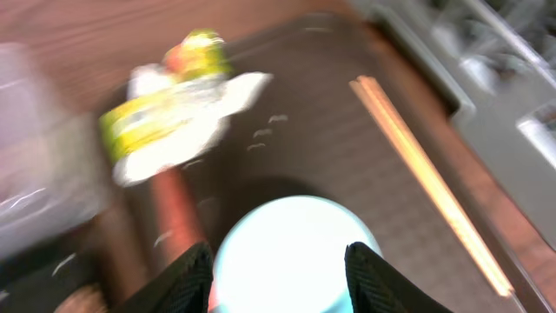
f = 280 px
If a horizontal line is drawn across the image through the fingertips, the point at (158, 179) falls above it.
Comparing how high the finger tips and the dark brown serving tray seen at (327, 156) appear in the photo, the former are lower.
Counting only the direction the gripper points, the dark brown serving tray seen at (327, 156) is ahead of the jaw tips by 185 mm.
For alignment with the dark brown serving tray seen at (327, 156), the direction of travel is right.
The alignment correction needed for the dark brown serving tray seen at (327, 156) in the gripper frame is 48 mm to the right and 54 mm down.
